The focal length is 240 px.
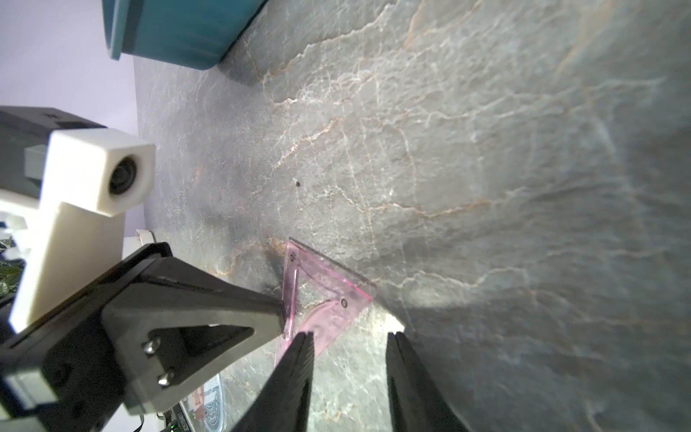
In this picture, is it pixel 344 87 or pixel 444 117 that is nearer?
pixel 444 117

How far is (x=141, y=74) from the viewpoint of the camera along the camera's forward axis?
0.462 m

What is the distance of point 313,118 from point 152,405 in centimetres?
15.6

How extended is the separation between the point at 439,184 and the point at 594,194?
0.128 feet

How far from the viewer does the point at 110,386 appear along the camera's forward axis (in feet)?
0.356

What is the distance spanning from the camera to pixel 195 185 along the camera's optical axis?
0.898 ft

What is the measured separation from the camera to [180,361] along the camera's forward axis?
128mm

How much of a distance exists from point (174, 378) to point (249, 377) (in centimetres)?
9.8

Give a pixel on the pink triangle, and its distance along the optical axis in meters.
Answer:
(326, 284), 0.131 meters

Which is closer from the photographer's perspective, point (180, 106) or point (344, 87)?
point (344, 87)

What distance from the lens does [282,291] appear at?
0.161m

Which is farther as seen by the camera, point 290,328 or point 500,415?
point 290,328

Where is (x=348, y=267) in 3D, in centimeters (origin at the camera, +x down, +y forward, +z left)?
(2.6, 11.9, -0.1)

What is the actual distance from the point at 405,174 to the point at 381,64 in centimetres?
4.4

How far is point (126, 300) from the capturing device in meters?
0.111

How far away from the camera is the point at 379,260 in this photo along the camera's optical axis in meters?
0.107

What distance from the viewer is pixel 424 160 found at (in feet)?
0.295

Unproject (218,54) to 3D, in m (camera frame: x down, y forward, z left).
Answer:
(-0.111, 0.186, 0.099)
